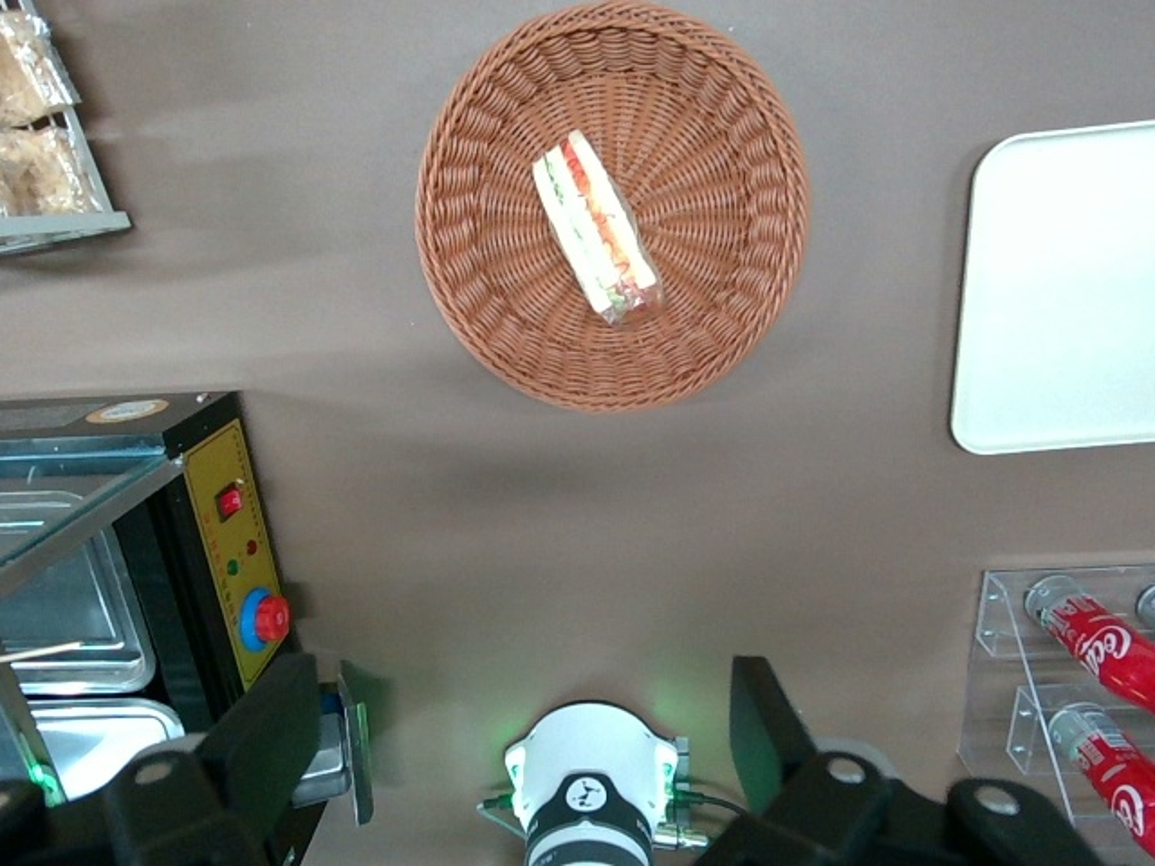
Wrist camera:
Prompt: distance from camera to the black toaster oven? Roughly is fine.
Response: 0.57m

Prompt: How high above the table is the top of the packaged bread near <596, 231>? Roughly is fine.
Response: 0.13m

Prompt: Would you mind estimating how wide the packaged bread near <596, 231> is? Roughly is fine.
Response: 0.05m

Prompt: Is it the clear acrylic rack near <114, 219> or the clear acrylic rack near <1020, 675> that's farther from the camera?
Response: the clear acrylic rack near <1020, 675>

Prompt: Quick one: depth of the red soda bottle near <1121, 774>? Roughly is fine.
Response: 0.60m

